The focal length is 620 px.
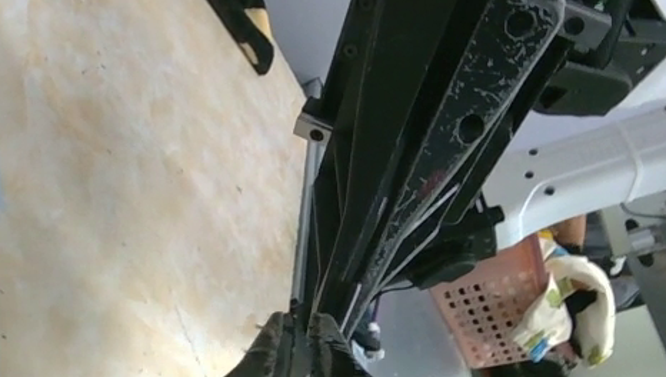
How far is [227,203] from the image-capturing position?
1.380ft

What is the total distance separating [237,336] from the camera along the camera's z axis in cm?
36.5

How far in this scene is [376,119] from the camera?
7.79 inches

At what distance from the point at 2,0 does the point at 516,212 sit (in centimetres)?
36.3

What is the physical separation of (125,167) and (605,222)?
35.72 inches

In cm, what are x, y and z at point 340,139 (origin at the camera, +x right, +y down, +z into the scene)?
(0.3, -1.8, 23.2)

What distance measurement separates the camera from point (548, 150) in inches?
19.39

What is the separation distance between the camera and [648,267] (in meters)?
1.08

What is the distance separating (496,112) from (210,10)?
1.262 feet

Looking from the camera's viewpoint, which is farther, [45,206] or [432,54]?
[45,206]

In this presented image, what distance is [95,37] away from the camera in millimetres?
339

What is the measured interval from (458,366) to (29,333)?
84.2 centimetres

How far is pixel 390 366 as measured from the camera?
24.67 inches

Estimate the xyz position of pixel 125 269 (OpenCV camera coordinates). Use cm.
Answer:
(-9.9, 3.9, 28.8)

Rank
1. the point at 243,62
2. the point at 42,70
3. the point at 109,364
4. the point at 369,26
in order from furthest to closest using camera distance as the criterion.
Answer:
1. the point at 243,62
2. the point at 42,70
3. the point at 109,364
4. the point at 369,26

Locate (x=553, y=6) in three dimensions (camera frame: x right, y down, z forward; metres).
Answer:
(0.062, -0.051, 0.183)

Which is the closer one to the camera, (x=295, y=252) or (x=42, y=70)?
(x=42, y=70)

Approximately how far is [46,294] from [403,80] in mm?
158

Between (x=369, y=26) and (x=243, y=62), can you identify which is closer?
(x=369, y=26)

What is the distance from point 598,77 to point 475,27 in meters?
0.15

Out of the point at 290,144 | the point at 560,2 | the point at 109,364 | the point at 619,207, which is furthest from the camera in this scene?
the point at 619,207

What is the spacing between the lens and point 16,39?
276 millimetres

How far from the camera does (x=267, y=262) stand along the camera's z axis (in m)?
0.45
